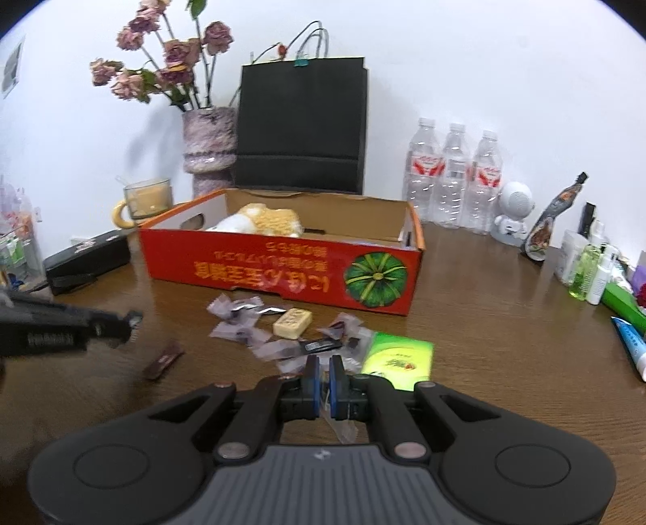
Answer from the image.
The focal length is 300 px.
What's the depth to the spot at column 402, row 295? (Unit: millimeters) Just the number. 286
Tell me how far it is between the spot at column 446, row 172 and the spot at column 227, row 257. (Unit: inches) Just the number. 18.4
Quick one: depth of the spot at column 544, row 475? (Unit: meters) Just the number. 0.038
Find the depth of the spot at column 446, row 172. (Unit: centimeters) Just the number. 54.0
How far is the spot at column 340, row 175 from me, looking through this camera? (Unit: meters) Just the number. 0.534
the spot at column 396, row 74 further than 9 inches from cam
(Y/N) Y
